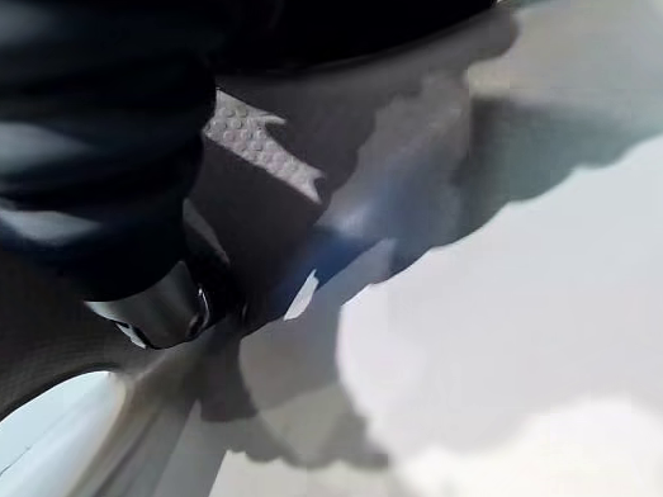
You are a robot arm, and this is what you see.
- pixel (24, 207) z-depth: 6 centimeters
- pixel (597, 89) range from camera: 15 centimeters
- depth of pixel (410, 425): 11 centimeters
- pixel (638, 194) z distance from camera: 13 centimeters
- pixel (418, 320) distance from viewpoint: 12 centimeters
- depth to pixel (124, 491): 11 centimeters
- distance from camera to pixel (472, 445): 10 centimeters
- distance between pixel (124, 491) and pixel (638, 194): 17 centimeters
